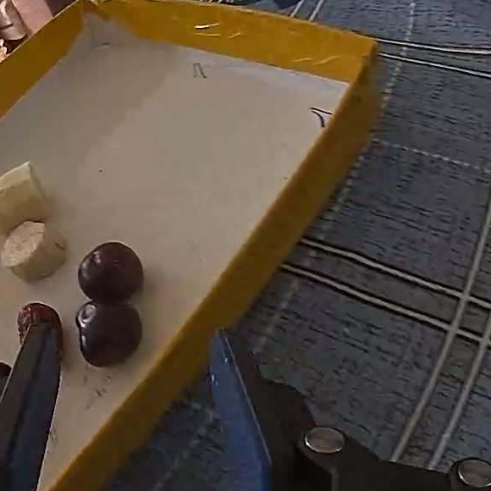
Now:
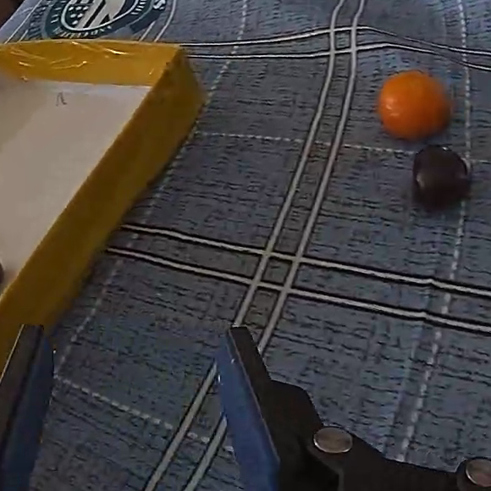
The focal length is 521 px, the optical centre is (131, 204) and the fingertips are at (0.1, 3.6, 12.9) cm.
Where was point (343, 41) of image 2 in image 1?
out of view
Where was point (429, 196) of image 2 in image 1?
out of view
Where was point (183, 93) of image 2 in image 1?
[373, 94]
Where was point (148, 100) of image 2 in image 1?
[347, 97]
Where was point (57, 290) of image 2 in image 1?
[237, 313]
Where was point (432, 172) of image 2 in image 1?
out of view
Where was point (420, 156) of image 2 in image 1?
out of view
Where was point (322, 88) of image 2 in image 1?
out of view
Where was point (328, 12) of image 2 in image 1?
out of view
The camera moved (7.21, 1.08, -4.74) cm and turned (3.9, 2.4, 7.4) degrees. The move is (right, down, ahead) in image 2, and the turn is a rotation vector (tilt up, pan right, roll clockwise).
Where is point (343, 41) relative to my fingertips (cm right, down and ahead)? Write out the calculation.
Same point in image 1: out of view, so can't triangulate
Depth ~ 28.3 cm
Right of the camera ~ 12.7 cm
Down from the camera ~ -9.8 cm
From the fingertips = (right, down, depth) - fingertips = (12.7, -9.8, 28.3) - (0.1, 3.6, 12.9) = (12.6, -13.4, 15.4) cm
If I closed now, would that point be between the fingertips? no
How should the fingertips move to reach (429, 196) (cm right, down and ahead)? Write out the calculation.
Same point in image 1: out of view, so can't triangulate
Depth ~ 19.7 cm
Right of the camera ~ 12.8 cm
Down from the camera ~ -0.3 cm
From the fingertips = (right, down, depth) - fingertips = (12.8, -0.3, 19.7) - (0.1, 3.6, 12.9) = (12.7, -3.9, 6.8) cm
If I closed now, would that point be between the fingertips? no
